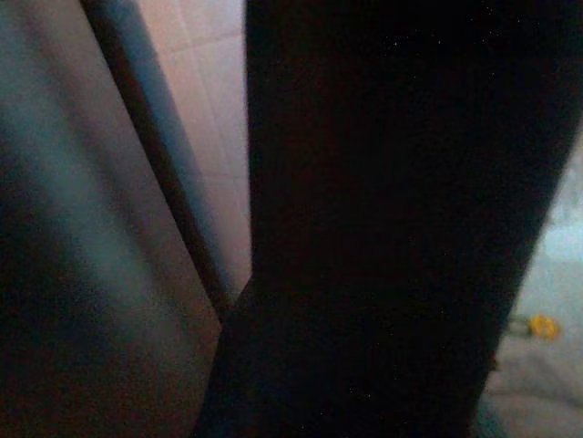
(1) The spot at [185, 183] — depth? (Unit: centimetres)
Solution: About 76.5 cm
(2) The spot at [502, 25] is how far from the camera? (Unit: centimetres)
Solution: About 4.8 cm
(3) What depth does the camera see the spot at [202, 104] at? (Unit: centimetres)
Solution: About 61.6 cm
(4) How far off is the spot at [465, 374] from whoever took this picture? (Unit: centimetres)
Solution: About 6.1 cm
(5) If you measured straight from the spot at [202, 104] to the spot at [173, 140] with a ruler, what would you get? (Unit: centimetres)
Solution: About 13.2 cm
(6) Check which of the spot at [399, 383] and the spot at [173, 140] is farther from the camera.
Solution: The spot at [173, 140]
